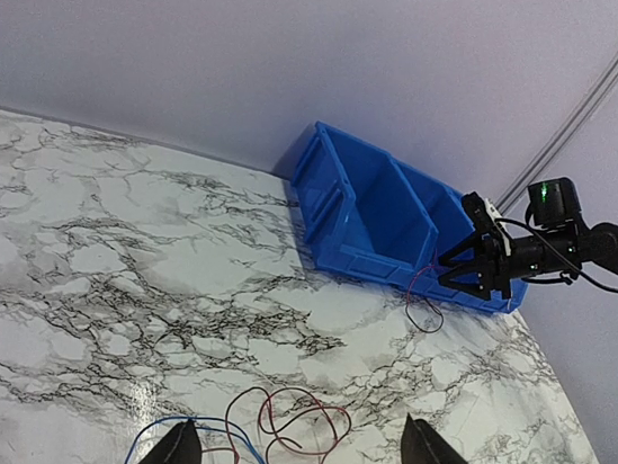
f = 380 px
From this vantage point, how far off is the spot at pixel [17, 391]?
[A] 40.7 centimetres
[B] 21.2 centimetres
B
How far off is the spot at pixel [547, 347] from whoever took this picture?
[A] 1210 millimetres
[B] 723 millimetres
B
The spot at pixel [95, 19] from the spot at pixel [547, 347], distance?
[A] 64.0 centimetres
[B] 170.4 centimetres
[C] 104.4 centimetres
C
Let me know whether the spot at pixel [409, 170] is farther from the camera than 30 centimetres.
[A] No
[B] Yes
B
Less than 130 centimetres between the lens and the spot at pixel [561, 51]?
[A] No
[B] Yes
B
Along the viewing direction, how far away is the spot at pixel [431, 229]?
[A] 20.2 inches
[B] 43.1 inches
A
